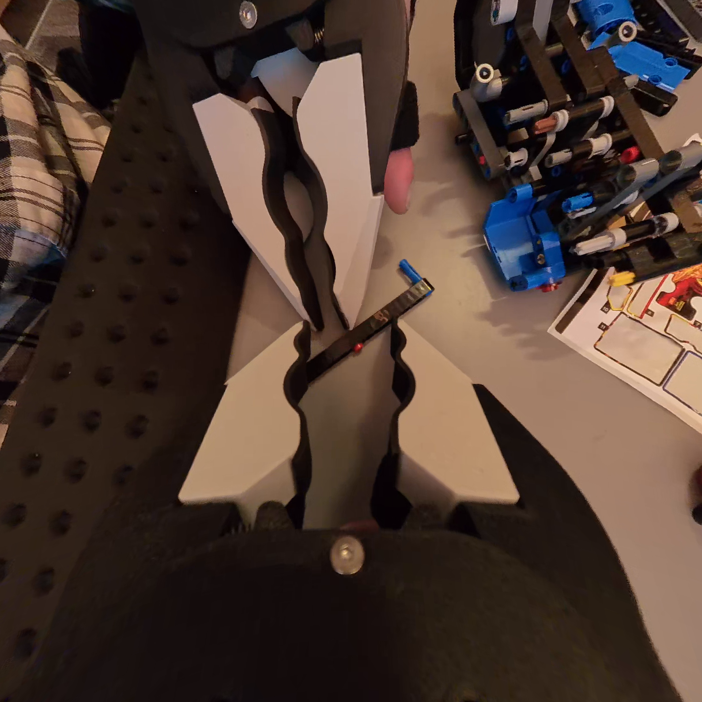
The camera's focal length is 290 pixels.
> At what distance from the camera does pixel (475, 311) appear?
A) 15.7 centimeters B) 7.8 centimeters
A
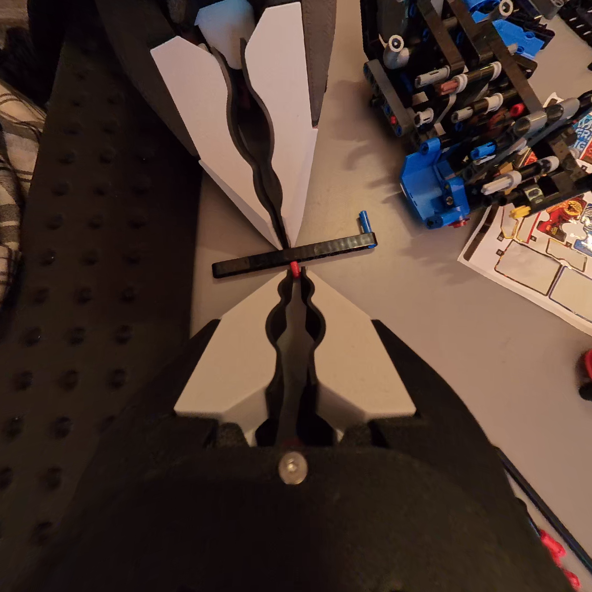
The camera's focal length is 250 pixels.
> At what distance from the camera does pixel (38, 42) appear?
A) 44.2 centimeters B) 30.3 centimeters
B
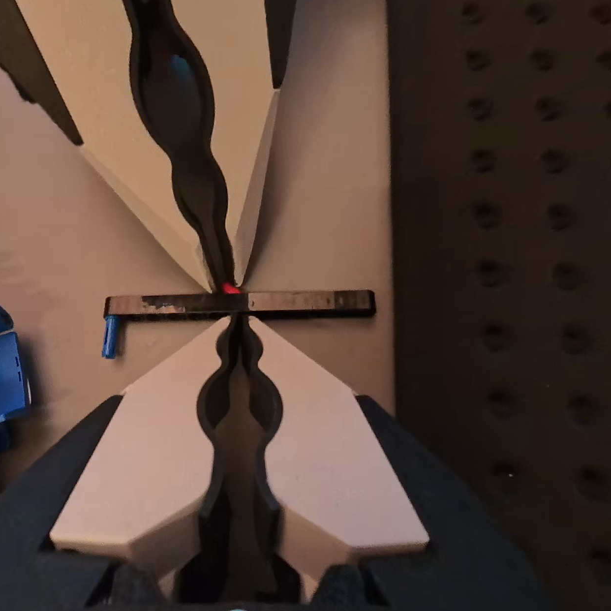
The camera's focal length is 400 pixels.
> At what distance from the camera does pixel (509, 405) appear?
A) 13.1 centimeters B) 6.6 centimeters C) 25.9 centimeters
A
